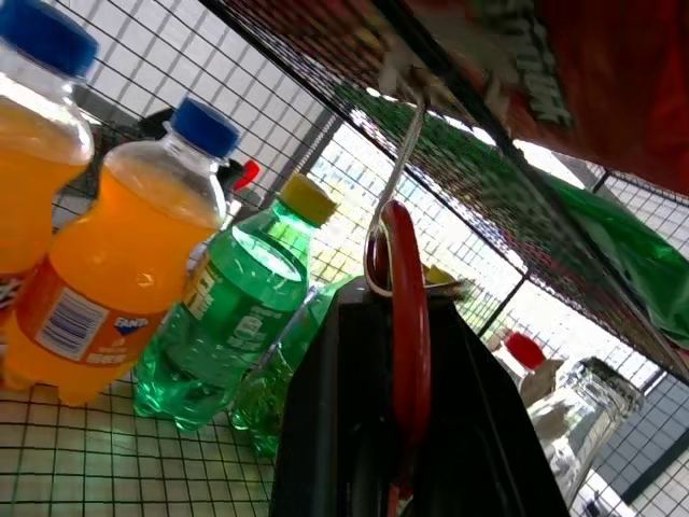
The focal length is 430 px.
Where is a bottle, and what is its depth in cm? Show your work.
Pixel: (111, 277)
Edges: (46, 383), (214, 110)
Apparent size = sqrt((214 - 46)^2 + (383 - 110)^2) = 321 px
Actual size ≈ 15.0 cm
Depth = focal length * actual size / apparent size = 430 * 15.0 / 321 = 20.1 cm
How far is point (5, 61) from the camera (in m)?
0.147
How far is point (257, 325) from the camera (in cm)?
22.0
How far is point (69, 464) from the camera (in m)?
0.192
